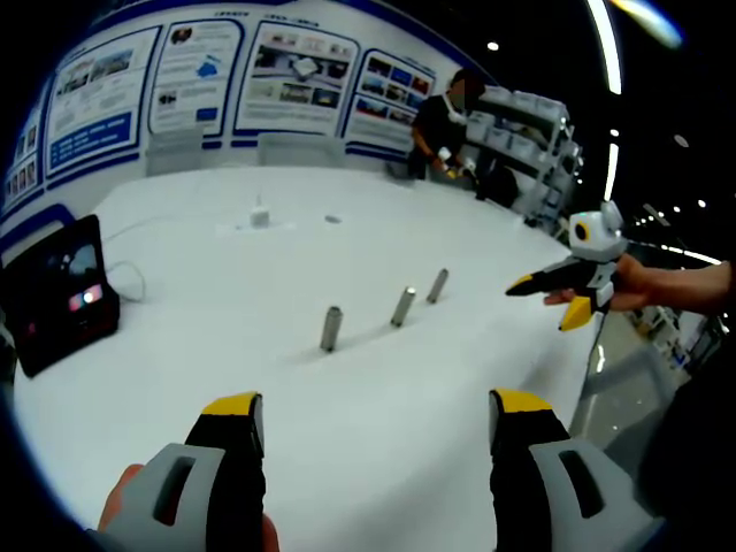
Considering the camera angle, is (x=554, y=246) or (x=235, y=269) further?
(x=554, y=246)

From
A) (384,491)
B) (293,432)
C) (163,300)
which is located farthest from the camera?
(163,300)

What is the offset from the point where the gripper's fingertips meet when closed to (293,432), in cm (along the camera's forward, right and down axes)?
(5.5, -6.9, 6.9)

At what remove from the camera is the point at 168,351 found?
0.18m

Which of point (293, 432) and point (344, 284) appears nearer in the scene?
point (293, 432)

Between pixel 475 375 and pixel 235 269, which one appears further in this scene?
pixel 235 269

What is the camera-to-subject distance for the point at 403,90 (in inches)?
76.52

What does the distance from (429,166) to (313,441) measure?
5.204ft

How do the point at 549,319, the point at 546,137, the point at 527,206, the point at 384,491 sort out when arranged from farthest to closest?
the point at 546,137 > the point at 527,206 > the point at 549,319 > the point at 384,491

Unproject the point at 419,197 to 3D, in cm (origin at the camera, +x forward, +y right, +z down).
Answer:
(95.3, 19.5, -34.8)

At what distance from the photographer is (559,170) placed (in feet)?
7.58

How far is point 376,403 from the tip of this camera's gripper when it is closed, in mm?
116

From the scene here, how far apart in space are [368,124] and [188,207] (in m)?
2.17

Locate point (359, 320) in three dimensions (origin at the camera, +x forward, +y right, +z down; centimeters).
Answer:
(30.3, -1.6, 4.8)

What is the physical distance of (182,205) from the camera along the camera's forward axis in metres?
0.44

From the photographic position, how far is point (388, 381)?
0.786ft

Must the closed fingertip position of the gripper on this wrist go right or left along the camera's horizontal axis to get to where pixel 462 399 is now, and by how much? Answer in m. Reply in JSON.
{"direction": "right", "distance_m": 0.098}

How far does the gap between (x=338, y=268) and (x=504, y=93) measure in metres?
2.84

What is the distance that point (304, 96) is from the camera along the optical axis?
61.43 inches

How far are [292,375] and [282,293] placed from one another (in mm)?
122

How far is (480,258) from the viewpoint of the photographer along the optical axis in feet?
1.91

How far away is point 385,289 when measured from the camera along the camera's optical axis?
37.1 centimetres

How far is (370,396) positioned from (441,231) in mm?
548

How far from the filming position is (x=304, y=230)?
1.520 ft

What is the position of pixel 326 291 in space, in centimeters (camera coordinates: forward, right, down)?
(33.2, -6.3, 1.4)

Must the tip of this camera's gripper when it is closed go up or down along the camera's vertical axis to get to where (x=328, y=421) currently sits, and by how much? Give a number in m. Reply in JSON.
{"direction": "down", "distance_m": 0.065}

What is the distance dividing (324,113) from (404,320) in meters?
2.16
